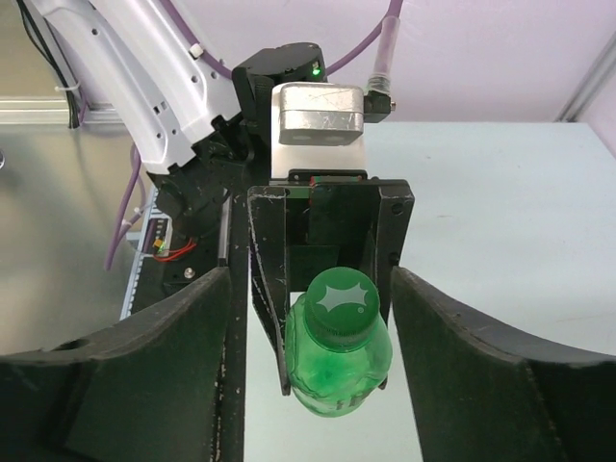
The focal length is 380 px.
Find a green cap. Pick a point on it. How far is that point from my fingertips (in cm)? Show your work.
Where the fingertips would meet: pixel (309, 275), depth ≈ 14.9 cm
Green cap: pixel (341, 297), depth ≈ 14.8 cm
Forward = object depth − fingertip depth = 14.8 − 14.9 = -0.1 cm
Right of the fingertips ≈ 1.3 cm
Down from the fingertips ≈ 0.9 cm
Total distance = √(forward² + right² + down²) = √((-0.1)² + 1.3² + 0.9²) = 1.6 cm
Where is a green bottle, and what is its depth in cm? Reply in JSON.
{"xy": [337, 341], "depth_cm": 14.6}
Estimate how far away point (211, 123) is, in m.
0.32
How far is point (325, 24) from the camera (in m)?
0.65
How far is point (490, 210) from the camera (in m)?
0.62
